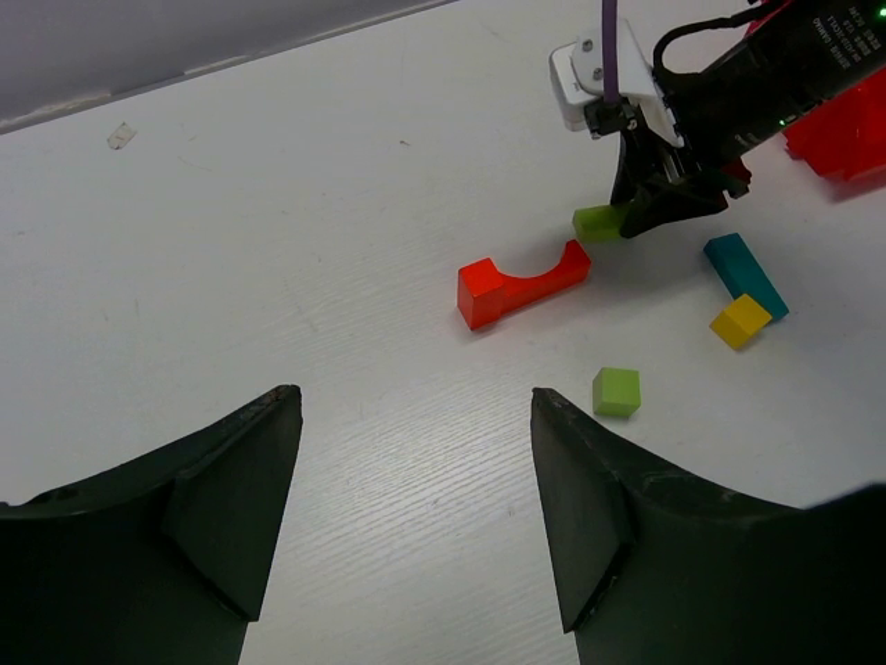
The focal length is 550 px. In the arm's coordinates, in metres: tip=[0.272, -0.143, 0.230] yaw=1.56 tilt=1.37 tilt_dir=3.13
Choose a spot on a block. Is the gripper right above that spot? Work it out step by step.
Block: pixel (616, 387)
Spot straight below the gripper: (423, 526)
Offset right in the image ≈ 0.127 m
Offset up in the image ≈ 0.084 m
Image right, in the arm's axes = (cos(yaw), sin(yaw)) = (cos(1.56), sin(1.56)) = (0.011, 1.000)
Image up, in the arm's axes = (-sin(yaw), cos(yaw)) = (-1.000, 0.011)
Move = offset right * image right + offset up * image up = 0.127 * (0.011, 1.000) + 0.084 * (-1.000, 0.011) = (-0.083, 0.128) m
New position = tip + move = (0.272, -0.143) + (-0.083, 0.128) = (0.189, -0.015) m
Distance to move = sqrt((-0.083)^2 + 0.128^2) = 0.153 m
Lined up (within 0.02 m)? 0.153 >= 0.02, so no
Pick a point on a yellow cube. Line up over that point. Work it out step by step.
Yellow cube: pixel (742, 319)
Spot straight below the gripper: (423, 526)
Offset right in the image ≈ 0.225 m
Offset up in the image ≈ 0.136 m
Image right, in the arm's axes = (cos(yaw), sin(yaw)) = (cos(1.56), sin(1.56)) = (0.011, 1.000)
Image up, in the arm's axes = (-sin(yaw), cos(yaw)) = (-1.000, 0.011)
Move = offset right * image right + offset up * image up = 0.225 * (0.011, 1.000) + 0.136 * (-1.000, 0.011) = (-0.134, 0.226) m
New position = tip + move = (0.272, -0.143) + (-0.134, 0.226) = (0.138, 0.083) m
Distance to move = sqrt((-0.134)^2 + 0.226^2) = 0.263 m
Lined up to begin with (within 0.02 m)? 0.263 >= 0.02, so no
